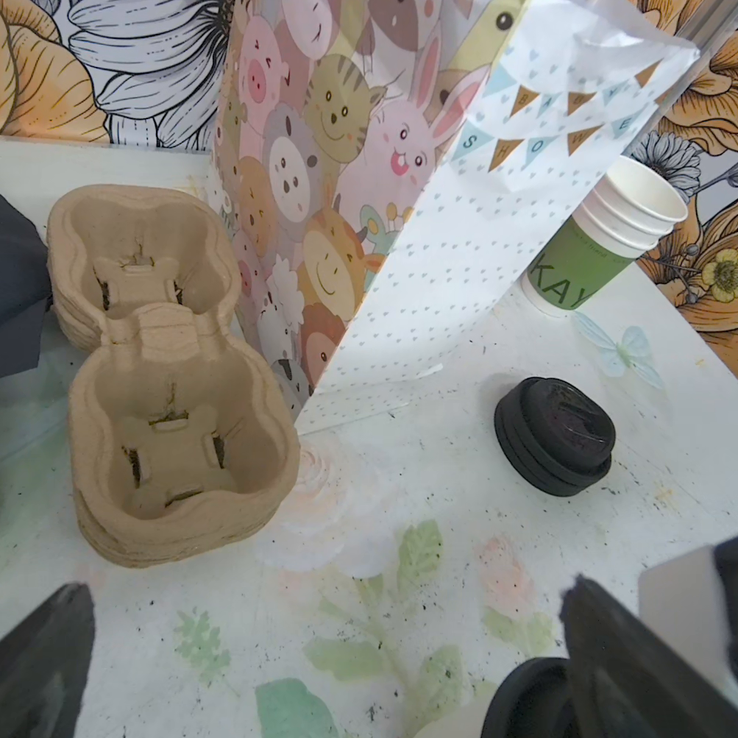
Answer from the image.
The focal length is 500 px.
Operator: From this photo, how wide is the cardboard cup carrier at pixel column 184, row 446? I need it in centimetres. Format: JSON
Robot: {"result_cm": 9.6}
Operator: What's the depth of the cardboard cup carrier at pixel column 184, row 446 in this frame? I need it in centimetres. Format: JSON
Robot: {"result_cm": 28.1}
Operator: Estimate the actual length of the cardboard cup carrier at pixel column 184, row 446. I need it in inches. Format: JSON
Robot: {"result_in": 8.4}
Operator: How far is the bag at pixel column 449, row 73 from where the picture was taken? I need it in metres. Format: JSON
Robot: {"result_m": 0.179}
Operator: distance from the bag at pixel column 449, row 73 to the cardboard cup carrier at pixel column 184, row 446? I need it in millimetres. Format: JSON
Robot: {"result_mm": 220}
